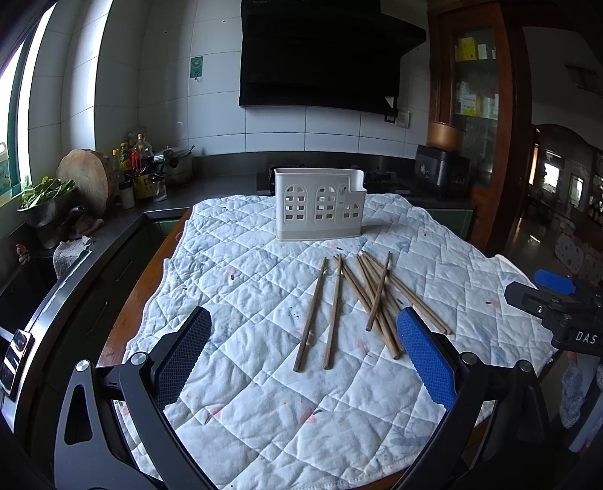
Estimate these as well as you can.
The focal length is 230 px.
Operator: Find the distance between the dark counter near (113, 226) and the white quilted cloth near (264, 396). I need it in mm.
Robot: Approximately 754 millimetres
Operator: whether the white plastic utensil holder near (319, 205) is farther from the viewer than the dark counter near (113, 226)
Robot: No
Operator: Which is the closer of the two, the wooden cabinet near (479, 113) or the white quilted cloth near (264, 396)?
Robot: The white quilted cloth
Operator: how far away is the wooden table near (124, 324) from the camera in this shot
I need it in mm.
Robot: Approximately 258 millimetres
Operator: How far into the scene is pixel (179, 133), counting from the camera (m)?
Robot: Approximately 1.042 metres
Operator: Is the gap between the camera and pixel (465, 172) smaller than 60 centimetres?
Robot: No
